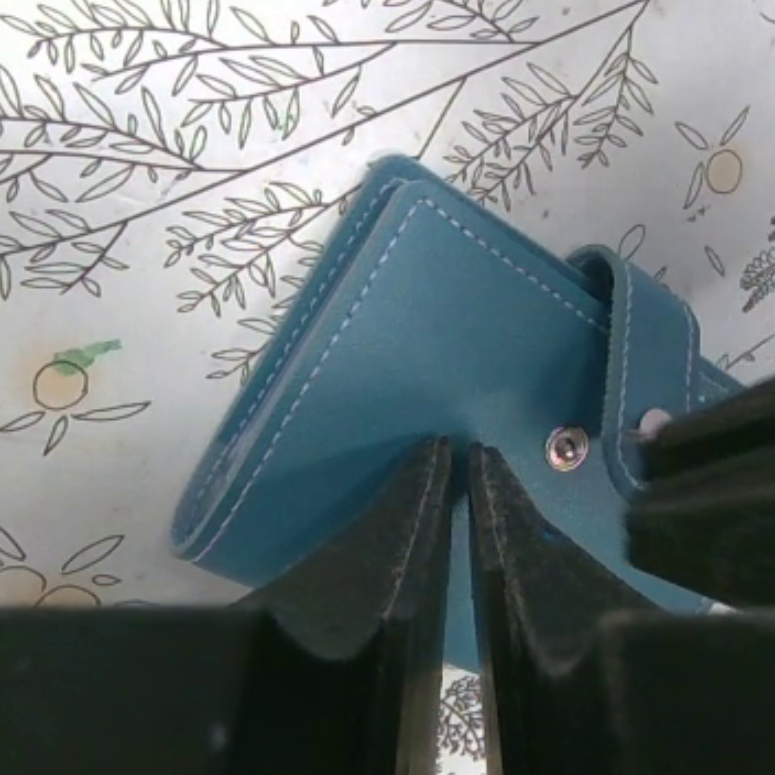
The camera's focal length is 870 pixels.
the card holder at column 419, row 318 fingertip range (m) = 0.03
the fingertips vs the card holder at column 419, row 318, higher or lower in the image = lower
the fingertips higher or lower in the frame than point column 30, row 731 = higher
